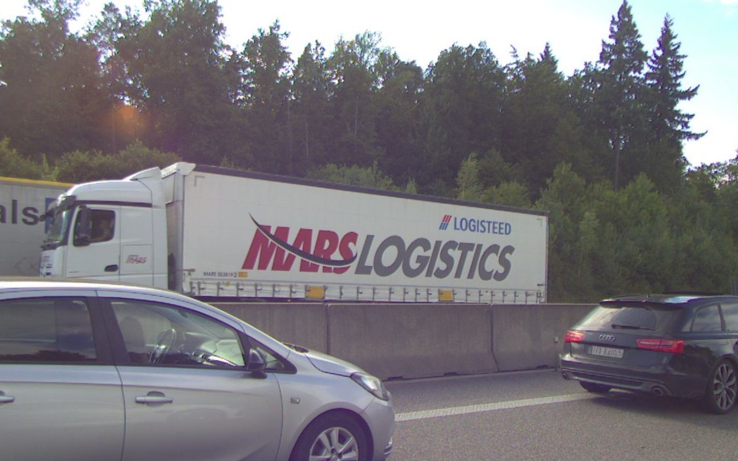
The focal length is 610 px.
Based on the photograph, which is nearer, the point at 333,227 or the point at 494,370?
the point at 494,370

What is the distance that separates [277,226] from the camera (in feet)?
52.4

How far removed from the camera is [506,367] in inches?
435

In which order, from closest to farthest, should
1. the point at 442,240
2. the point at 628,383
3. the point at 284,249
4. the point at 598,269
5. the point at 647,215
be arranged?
the point at 628,383
the point at 284,249
the point at 442,240
the point at 598,269
the point at 647,215

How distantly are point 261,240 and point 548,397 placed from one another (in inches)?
360

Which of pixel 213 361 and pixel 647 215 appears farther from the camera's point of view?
pixel 647 215

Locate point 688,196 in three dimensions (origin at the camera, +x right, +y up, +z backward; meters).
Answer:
(34.99, 3.38, -72.97)

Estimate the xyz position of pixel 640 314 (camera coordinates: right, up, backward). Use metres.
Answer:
(3.34, -1.02, -8.02)

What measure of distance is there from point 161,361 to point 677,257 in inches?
2316

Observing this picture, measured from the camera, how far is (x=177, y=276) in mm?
14231

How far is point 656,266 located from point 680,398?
49.7 metres

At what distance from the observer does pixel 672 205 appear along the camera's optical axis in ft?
220

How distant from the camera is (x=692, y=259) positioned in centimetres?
5813

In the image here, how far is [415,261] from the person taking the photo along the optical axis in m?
18.9

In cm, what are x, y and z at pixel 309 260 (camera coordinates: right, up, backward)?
(-164, -79, -1657)

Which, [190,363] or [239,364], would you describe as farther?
[239,364]

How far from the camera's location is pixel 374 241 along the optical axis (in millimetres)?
17951

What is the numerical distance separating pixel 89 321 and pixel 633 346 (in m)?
6.82

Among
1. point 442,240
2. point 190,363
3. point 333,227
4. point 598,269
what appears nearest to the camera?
point 190,363

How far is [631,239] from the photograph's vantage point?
178 feet

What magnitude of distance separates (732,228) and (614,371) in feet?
271

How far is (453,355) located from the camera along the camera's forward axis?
416 inches

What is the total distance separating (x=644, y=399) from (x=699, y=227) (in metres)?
58.5
